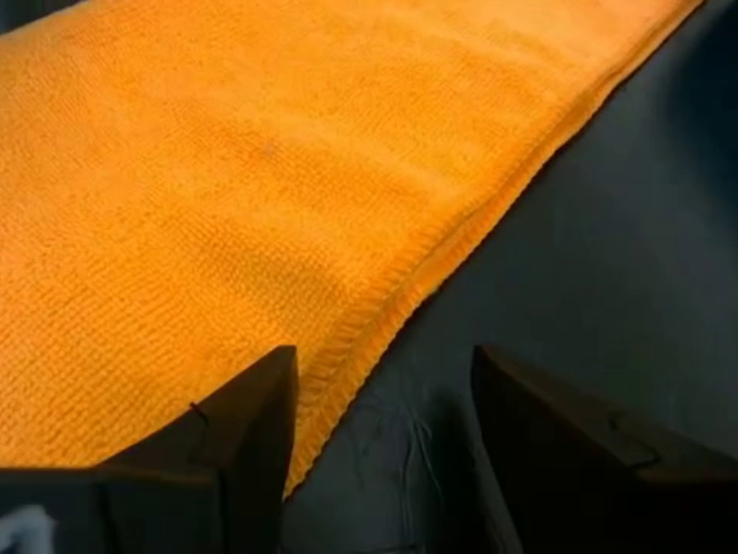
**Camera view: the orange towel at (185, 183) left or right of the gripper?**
left

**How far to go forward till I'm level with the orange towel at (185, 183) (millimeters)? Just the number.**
40

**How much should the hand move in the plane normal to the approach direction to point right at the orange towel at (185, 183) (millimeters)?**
51 left, 32 up

